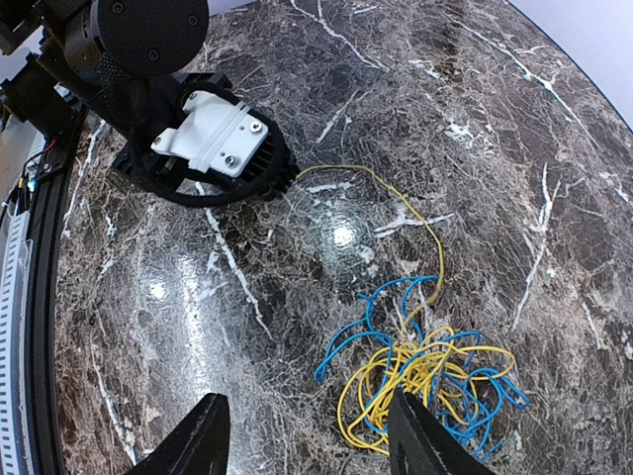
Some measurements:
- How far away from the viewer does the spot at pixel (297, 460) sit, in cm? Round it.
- ~21 centimeters
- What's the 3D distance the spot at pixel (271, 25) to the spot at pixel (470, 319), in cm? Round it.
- ~46 centimeters
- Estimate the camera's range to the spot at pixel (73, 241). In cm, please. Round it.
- ~33 centimeters
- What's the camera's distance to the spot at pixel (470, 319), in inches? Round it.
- ~9 inches
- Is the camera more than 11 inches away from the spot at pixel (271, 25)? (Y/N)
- Y
